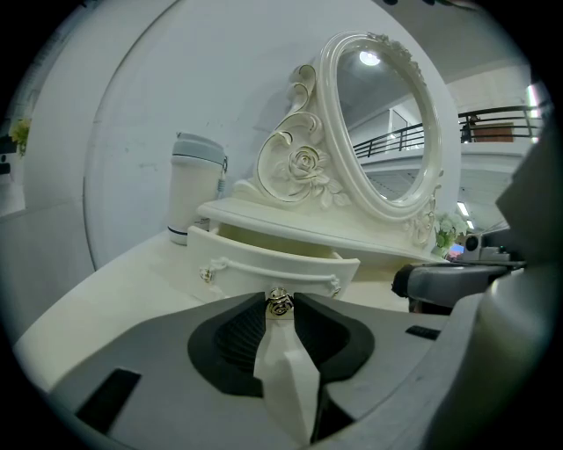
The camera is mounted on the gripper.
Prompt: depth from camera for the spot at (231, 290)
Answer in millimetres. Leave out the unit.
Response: 110

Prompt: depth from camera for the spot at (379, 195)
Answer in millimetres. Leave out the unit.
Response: 278

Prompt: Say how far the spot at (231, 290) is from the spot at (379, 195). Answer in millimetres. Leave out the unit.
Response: 356

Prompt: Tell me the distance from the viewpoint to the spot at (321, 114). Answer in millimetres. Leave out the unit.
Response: 216

